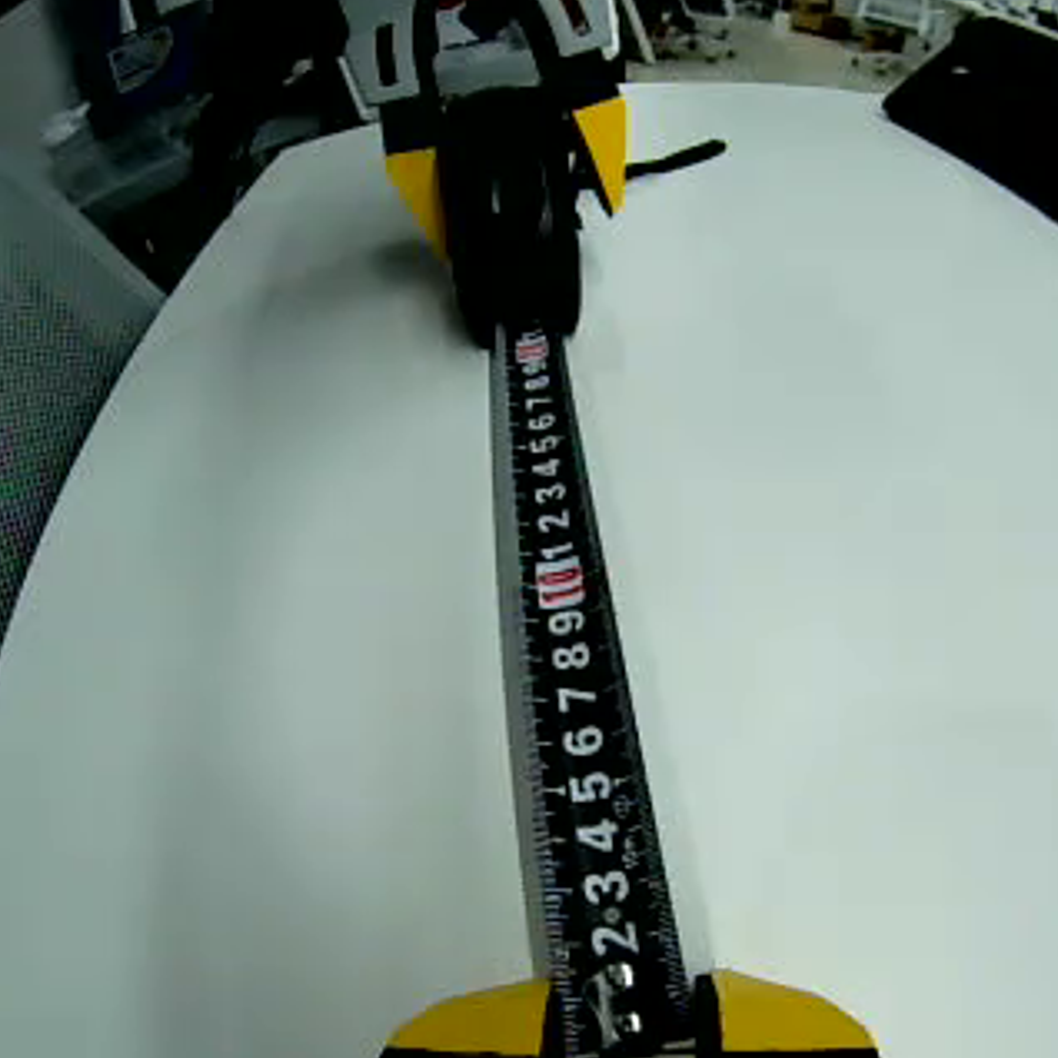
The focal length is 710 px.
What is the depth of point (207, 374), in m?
0.239
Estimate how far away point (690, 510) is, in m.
0.188
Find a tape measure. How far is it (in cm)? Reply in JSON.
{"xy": [593, 843], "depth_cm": 13.1}
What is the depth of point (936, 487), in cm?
19.2
